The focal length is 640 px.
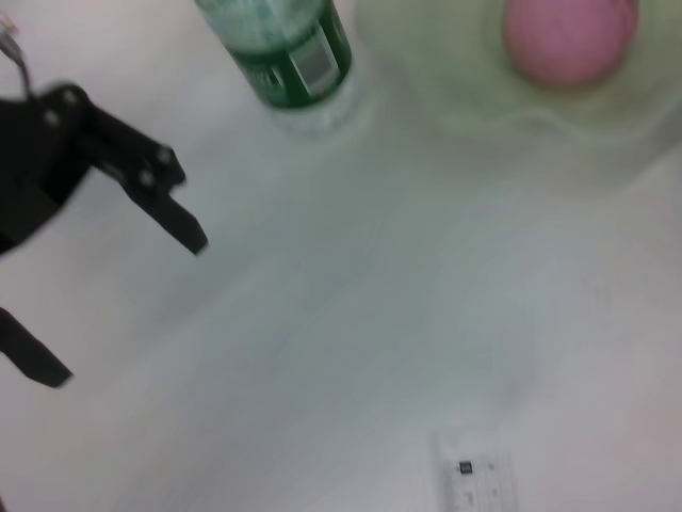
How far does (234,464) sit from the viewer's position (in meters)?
0.316

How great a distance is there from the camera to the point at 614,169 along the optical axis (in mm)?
323

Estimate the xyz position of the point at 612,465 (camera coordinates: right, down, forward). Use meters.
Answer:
(0.112, 0.088, 0.276)

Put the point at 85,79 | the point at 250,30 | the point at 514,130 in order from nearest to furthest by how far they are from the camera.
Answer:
1. the point at 250,30
2. the point at 514,130
3. the point at 85,79

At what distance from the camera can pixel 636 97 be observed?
0.333 metres

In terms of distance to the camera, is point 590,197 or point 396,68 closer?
point 590,197

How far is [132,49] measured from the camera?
1.444 ft

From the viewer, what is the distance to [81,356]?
1.179 ft

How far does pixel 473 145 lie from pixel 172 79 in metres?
0.203

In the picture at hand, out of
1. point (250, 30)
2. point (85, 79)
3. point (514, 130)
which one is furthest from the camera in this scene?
point (85, 79)

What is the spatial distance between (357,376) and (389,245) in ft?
0.229

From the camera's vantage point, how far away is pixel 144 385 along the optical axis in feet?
1.126

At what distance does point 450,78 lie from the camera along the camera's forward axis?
365mm

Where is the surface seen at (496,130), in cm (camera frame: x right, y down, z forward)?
(7.9, -6.8, 34.8)

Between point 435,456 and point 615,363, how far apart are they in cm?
9.1

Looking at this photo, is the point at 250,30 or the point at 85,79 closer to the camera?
the point at 250,30

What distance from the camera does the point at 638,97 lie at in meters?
0.333

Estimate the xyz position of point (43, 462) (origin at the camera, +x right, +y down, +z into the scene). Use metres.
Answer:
(-0.160, 0.107, 0.341)

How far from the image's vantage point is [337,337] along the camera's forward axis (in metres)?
0.327

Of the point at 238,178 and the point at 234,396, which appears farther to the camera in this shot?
the point at 238,178

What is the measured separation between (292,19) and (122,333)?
191 mm

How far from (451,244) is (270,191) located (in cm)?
11.0

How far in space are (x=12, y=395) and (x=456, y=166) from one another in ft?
0.900
